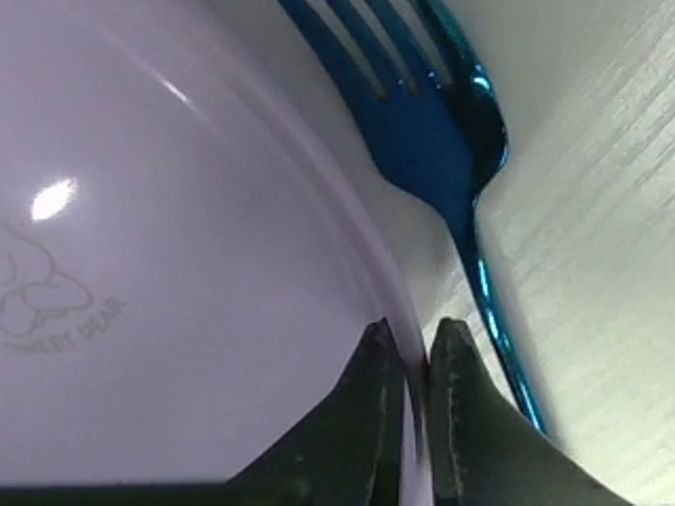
[request] What's the distance between the spot at pixel (x=262, y=49) and the spot at pixel (x=235, y=365) (cm)? No need to be exact. Leave out the unit.
[reply] 8
[request] Estimate the distance between the camera and the spot at pixel (x=515, y=152). In cm, please. No need to be exact. Leave out the unit.
[reply] 13
[request] Work out how far the spot at pixel (x=515, y=152) is from the spot at pixel (x=526, y=325). In cm, please. No need to be exact. Leave out the unit.
[reply] 4
